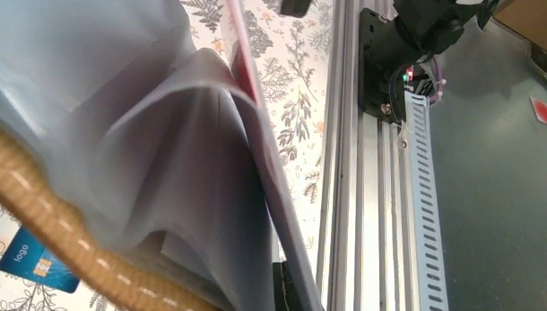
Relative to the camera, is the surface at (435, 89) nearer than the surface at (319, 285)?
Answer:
No.
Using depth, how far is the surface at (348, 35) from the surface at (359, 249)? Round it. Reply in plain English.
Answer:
Roughly 12 inches in a straight line.
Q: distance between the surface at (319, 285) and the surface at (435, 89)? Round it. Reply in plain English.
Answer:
Somewhere around 14 inches.
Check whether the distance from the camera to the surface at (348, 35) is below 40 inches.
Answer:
Yes.
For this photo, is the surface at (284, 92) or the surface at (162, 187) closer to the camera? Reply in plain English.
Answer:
That's the surface at (162, 187).
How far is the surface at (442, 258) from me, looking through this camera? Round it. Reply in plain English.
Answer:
Looks like 18 inches.
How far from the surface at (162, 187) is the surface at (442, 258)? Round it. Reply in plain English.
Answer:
My estimate is 17 inches.
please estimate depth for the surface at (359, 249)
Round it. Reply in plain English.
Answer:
The surface at (359, 249) sits about 16 inches away.
